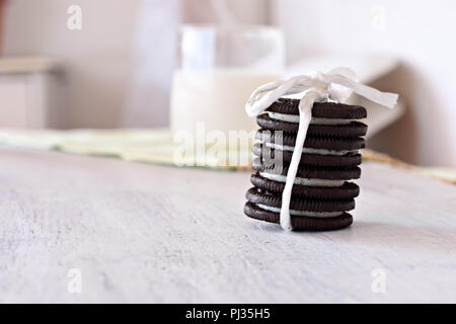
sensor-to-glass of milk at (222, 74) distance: 78.6 cm.
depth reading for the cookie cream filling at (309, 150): 43.3 cm.
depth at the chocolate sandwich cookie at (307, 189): 43.0 cm.
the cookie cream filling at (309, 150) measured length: 3.7 cm.
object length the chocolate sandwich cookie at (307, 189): 4.4 cm.
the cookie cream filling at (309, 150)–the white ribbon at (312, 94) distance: 2.3 cm.
